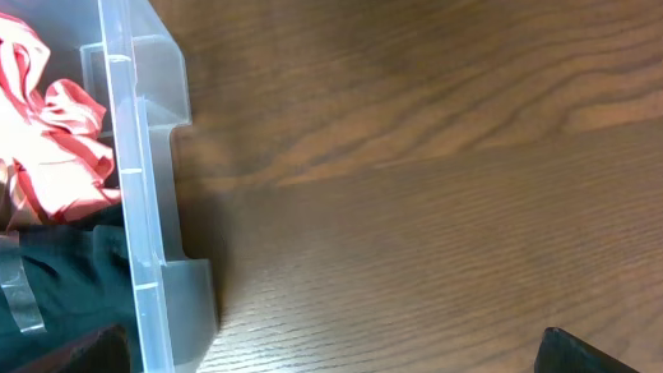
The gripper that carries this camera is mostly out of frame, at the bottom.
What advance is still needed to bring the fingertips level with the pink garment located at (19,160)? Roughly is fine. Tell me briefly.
Looks like 17 cm.
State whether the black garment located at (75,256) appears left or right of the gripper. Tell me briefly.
Left!
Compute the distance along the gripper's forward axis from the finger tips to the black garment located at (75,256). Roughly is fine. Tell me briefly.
13 cm more.
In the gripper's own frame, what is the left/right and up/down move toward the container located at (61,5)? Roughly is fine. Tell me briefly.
It's 19 cm left and 8 cm up.
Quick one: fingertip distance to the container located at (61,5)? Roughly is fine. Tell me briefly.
About 31 cm from the container.
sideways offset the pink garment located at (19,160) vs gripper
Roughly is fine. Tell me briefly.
For the pink garment located at (19,160): 20 cm left.
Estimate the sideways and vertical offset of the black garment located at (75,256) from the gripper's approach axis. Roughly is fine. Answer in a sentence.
It's 15 cm left and 5 cm down in the gripper's frame.
